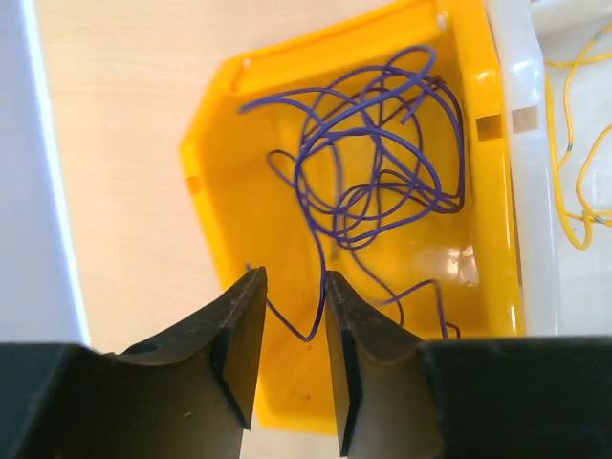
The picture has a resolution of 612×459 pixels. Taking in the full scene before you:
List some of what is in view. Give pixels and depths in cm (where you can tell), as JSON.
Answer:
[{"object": "yellow bin", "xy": [215, 201], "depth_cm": 16.6}, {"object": "purple wires", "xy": [373, 163]}]

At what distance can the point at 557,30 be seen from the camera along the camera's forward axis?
0.524 feet

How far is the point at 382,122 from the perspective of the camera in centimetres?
19.2

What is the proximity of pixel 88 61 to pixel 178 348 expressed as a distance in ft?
0.866

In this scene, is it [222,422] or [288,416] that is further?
[288,416]

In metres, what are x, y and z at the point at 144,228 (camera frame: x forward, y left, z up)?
(0.281, 0.123, 0.005)

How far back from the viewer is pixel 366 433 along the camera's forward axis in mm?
64

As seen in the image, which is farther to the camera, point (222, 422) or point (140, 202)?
point (140, 202)

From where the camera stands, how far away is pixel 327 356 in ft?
0.701

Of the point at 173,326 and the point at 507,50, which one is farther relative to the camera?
the point at 507,50

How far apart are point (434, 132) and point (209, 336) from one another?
0.503ft

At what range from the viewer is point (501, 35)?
4.55 inches

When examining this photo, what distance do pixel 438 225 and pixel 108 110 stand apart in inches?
9.24

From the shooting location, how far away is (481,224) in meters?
0.123

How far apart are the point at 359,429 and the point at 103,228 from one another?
0.951 ft

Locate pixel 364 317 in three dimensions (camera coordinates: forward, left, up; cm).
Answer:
(9.3, -1.4, -2.1)

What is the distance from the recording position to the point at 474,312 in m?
0.203

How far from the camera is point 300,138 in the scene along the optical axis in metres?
0.211
